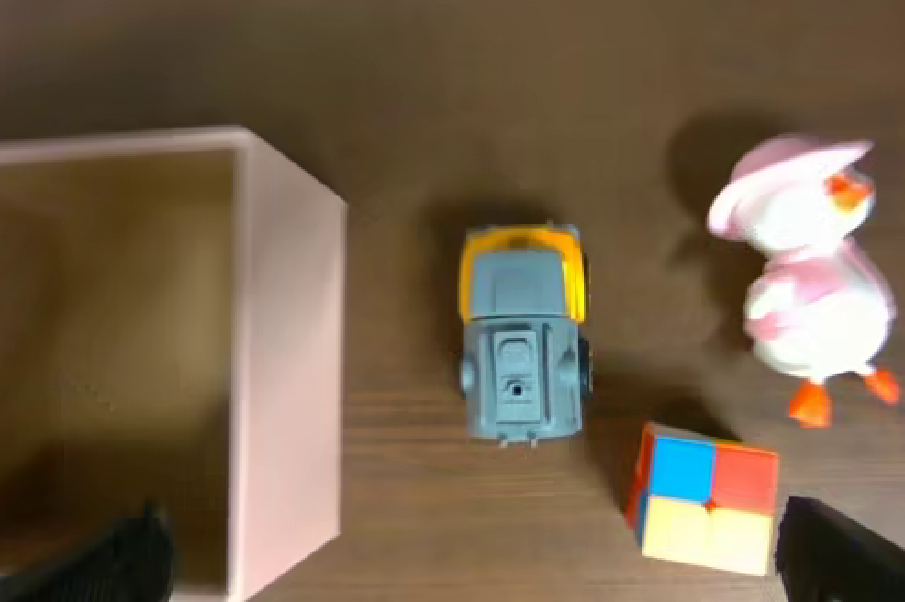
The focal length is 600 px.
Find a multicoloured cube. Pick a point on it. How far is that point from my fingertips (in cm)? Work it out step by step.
Where the fingertips would meet: pixel (459, 535), depth ≈ 9.5 cm
Multicoloured cube: pixel (700, 511), depth ≈ 24.7 cm
Ahead = object depth - fingertip depth = 24.7 - 9.5 = 15.2 cm
Right of the fingertips ≈ 10.0 cm
Down from the fingertips ≈ 4.6 cm
Straight-line distance = √(ahead² + right² + down²) = √(15.2² + 10.0² + 4.6²) = 18.8 cm
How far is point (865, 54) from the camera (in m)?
0.30
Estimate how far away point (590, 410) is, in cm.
30.7
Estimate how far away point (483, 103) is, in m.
0.33
